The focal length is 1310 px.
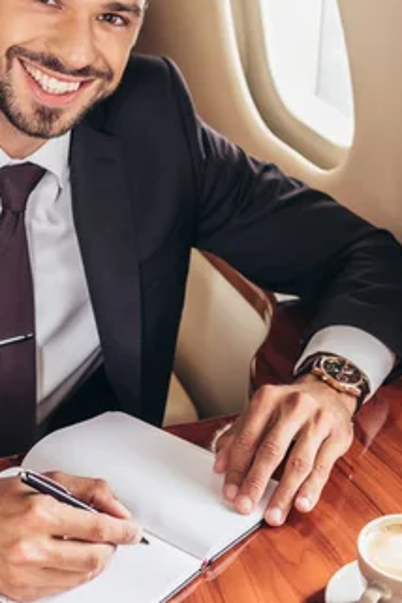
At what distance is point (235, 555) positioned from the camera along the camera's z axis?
150cm

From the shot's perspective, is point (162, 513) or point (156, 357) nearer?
point (162, 513)

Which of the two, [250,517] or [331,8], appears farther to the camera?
[331,8]

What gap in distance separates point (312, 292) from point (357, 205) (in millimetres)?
265

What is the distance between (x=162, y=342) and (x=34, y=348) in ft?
0.83

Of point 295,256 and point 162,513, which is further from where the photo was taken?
point 295,256

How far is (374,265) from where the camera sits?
1.98 m

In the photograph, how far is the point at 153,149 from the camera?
6.66 ft

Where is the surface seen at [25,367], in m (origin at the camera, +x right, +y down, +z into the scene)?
(-0.26, 0.10, 1.94)

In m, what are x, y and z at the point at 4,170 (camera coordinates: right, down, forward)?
(-0.28, -0.19, 1.88)

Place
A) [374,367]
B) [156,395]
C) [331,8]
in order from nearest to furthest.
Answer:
[374,367] < [156,395] < [331,8]

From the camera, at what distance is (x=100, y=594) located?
1.40 metres

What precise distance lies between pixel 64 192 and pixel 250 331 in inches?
23.9

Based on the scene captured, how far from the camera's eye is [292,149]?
8.74ft

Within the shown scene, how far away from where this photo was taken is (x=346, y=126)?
2628mm

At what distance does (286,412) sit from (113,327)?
0.44 meters

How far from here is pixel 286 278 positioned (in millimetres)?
2118

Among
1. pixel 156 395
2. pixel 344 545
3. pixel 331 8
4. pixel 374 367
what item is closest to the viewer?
pixel 344 545

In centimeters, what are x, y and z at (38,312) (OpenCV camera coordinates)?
(-25, 2, 198)

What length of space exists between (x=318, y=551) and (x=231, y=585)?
0.39 ft

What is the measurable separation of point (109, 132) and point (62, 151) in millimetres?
97

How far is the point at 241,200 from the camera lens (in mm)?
2115

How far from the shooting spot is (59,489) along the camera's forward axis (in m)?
1.44
